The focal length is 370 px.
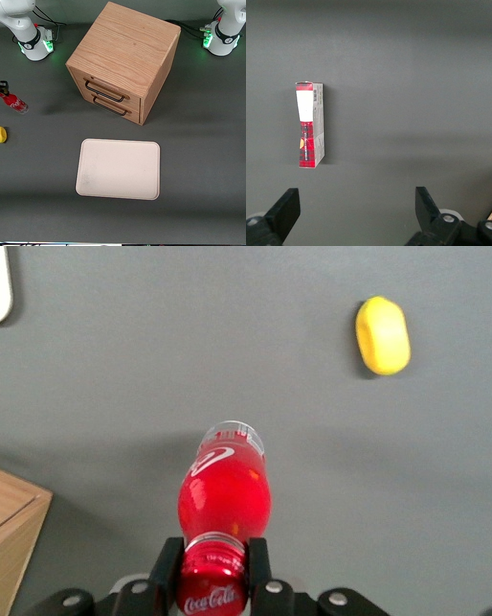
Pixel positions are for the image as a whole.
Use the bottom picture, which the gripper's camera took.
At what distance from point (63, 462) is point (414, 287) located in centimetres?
47.3

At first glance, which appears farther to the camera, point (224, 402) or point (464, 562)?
point (464, 562)

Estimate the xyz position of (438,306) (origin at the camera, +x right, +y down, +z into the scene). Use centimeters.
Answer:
(22.0, -14.3, 42.8)

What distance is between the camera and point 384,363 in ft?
1.311

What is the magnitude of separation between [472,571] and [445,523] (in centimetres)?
9.5

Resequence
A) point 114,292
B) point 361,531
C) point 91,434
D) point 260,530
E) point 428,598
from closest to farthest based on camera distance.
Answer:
point 260,530, point 114,292, point 91,434, point 361,531, point 428,598

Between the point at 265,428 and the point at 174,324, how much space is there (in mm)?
164

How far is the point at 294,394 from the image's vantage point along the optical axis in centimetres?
45.1

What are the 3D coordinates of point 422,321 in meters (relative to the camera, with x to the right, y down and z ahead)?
(0.204, -0.127, 0.432)

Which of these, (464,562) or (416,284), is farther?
(464,562)

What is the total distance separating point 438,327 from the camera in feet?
1.425

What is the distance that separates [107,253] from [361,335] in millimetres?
298

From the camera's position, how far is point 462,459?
0.483 meters

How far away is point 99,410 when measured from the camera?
0.449 m

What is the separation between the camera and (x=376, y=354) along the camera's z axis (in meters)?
0.398

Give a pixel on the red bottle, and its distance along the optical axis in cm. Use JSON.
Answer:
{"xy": [221, 493], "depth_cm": 17.4}

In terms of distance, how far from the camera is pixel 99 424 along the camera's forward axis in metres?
0.454

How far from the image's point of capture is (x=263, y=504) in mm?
186
